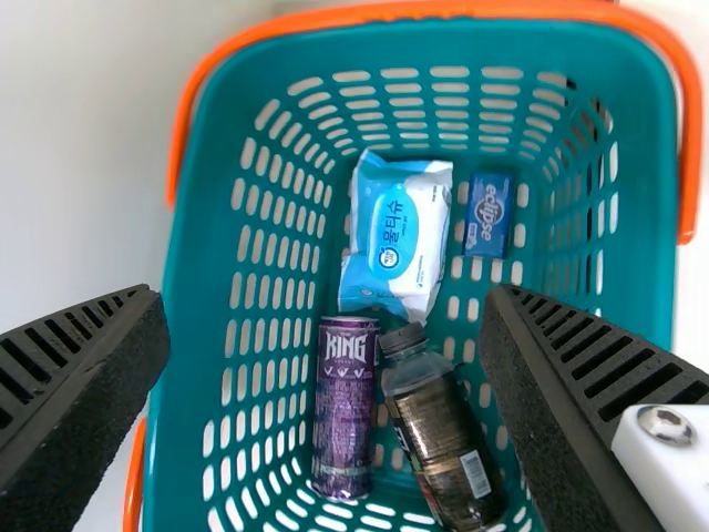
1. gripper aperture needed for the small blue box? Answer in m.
0.036 m
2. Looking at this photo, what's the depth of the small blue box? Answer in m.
0.383 m
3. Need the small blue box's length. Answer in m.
0.075 m
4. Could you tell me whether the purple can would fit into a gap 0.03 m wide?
No
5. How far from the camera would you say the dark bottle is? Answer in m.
0.329 m
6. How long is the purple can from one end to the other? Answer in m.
0.151 m
